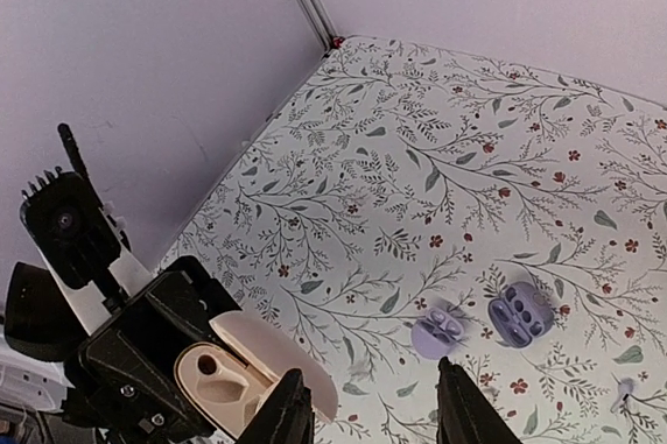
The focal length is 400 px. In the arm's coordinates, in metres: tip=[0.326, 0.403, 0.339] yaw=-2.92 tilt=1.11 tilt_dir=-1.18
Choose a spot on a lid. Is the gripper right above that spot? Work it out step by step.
Lid: pixel (258, 342)
Going straight down, the gripper lands at: (479, 417)
Offset right in the picture ~ -0.040 m
Offset up in the picture ~ 0.015 m
Picture right, in the arm's axes = (cos(yaw), sin(yaw)) = (cos(-2.92), sin(-2.92)) = (-0.976, -0.220)
Picture up, in the arm's axes = (-sin(yaw), cos(yaw)) = (0.220, -0.976)
Move = offset right * picture right + offset up * picture up = -0.040 * (-0.976, -0.220) + 0.015 * (0.220, -0.976) = (0.042, -0.006) m
New position = tip + move = (0.326, 0.403) + (0.042, -0.006) = (0.368, 0.397) m
Length of the move = sqrt(0.042**2 + (-0.006)**2) = 0.042 m
Lined up (within 0.02 m)? 0.042 >= 0.02, so no
